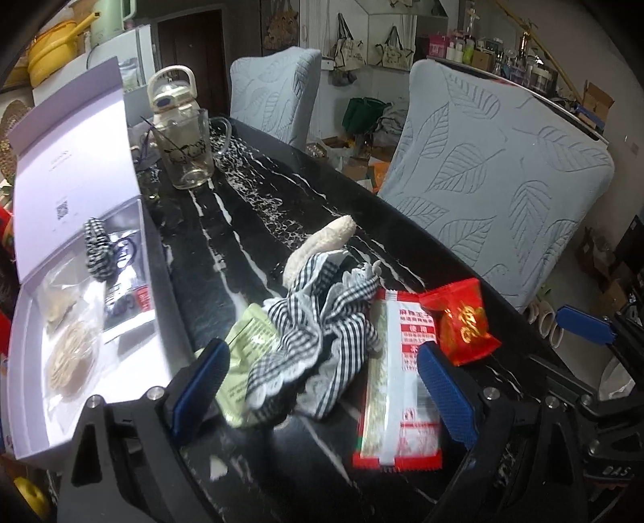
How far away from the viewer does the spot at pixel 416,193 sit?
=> Estimated at 45.9 centimeters.
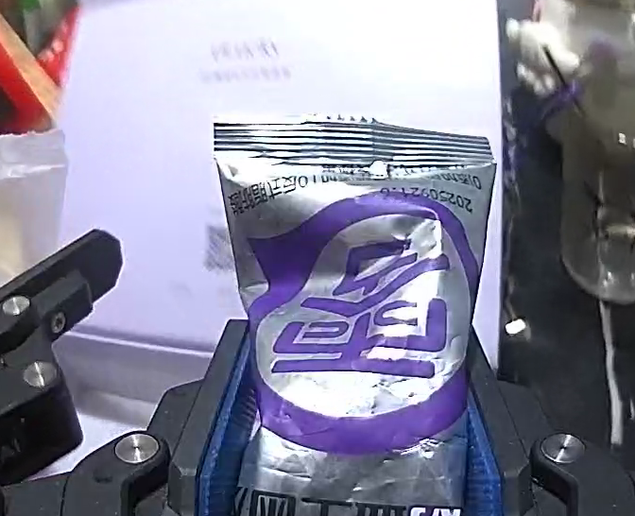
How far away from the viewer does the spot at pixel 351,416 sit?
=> Estimated at 9.4 centimeters.
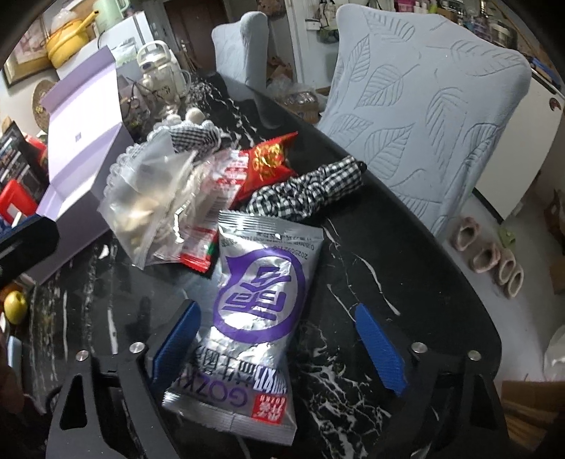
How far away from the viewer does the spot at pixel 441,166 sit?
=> Estimated at 27.9 centimeters.
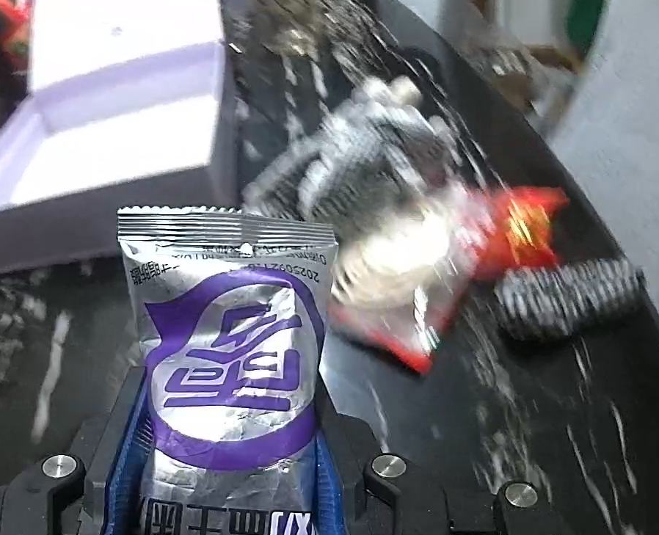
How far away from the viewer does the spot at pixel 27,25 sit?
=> Estimated at 39.4 centimeters.
